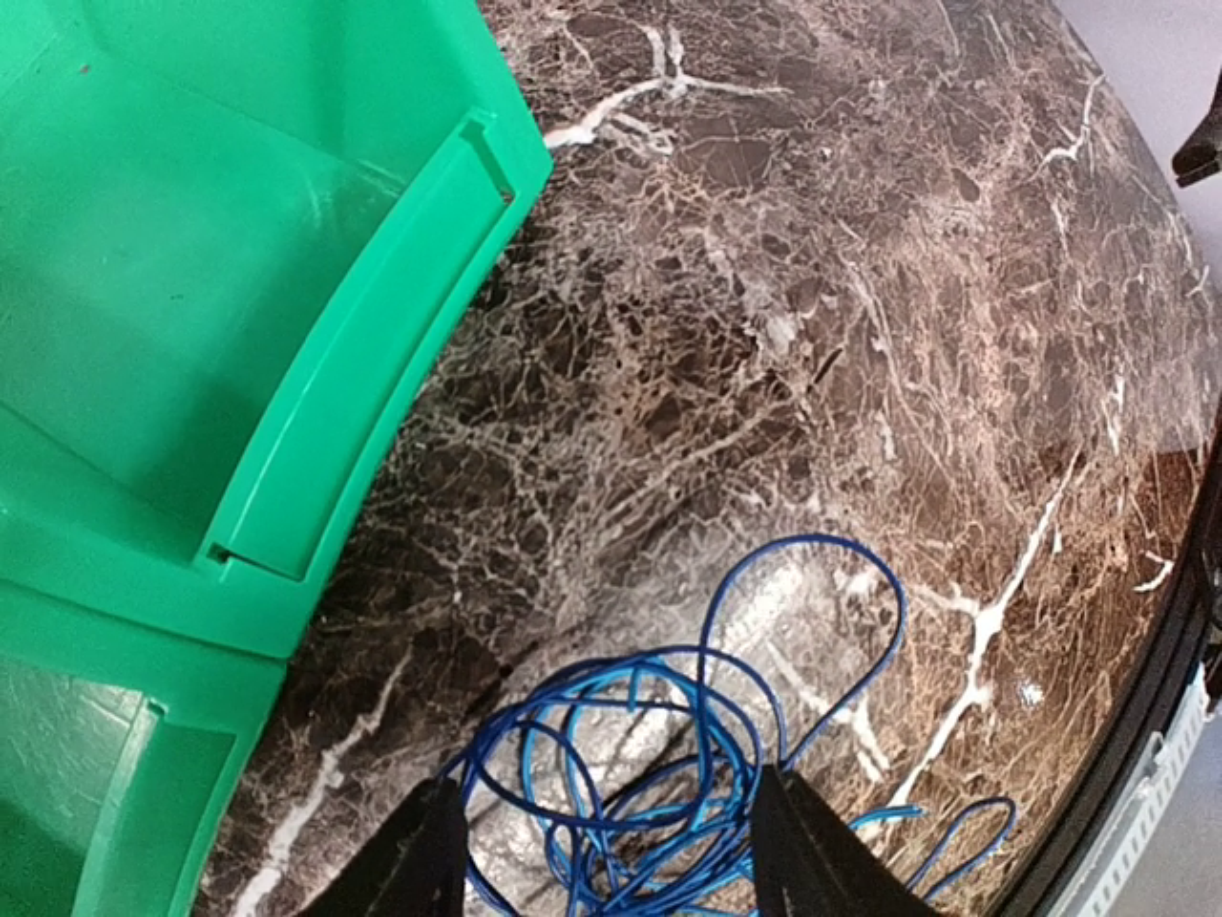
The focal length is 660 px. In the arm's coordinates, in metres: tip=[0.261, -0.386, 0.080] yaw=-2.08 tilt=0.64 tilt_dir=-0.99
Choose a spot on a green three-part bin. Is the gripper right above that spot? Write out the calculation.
Green three-part bin: pixel (264, 199)
Going straight down, the gripper lands at: (529, 721)
Offset right in the image ≈ -0.069 m
Offset up in the image ≈ 0.128 m
Image right, in the arm's axes = (cos(yaw), sin(yaw)) = (cos(-2.08), sin(-2.08)) = (-0.487, -0.873)
Image up, in the arm's axes = (-sin(yaw), cos(yaw)) = (0.873, -0.487)
Move = offset right · image right + offset up · image up = -0.069 · (-0.487, -0.873) + 0.128 · (0.873, -0.487) = (0.145, -0.002) m
Goal = tip + move = (0.261, -0.386) + (0.145, -0.002) = (0.406, -0.388) m
Distance to move = √(0.145² + (-0.002)²) = 0.145 m
Lined up (within 0.02 m)? 0.145 ≥ 0.02, so no
